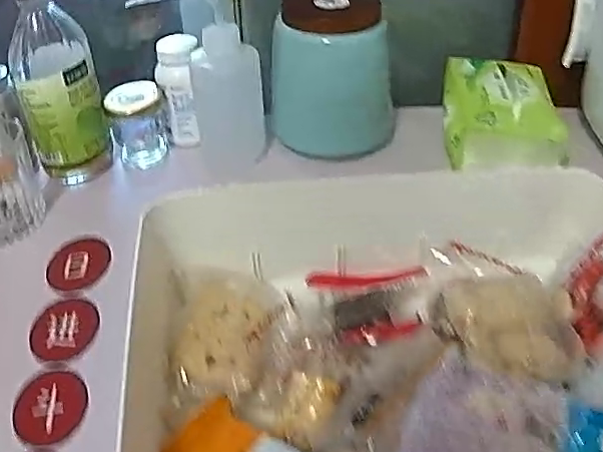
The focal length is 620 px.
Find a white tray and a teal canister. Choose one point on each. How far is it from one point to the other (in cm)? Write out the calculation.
White tray: pixel (521, 216), depth ≈ 42.1 cm
Teal canister: pixel (332, 44), depth ≈ 46.8 cm
Difference in the image plane ≈ 20.0 cm
Depth difference = 46.8 - 42.1 = 4.7 cm
Total distance = sqrt(difference in the image plane^2 + depth difference^2) = sqrt(20.0^2 + 4.7^2) = 20.5 cm
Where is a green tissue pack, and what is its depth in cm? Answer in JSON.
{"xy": [504, 121], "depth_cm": 47.7}
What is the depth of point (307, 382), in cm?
35.0
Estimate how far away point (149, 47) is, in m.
0.568
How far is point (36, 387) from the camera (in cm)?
40.1
